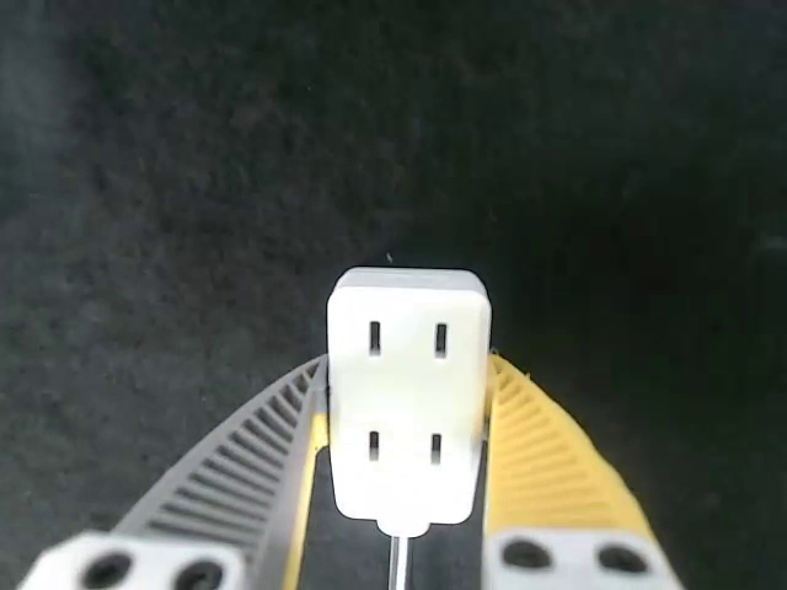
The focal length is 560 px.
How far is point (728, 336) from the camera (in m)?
0.118
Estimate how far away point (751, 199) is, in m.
0.110
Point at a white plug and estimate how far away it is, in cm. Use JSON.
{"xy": [408, 328], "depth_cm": 10.5}
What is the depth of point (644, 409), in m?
0.124
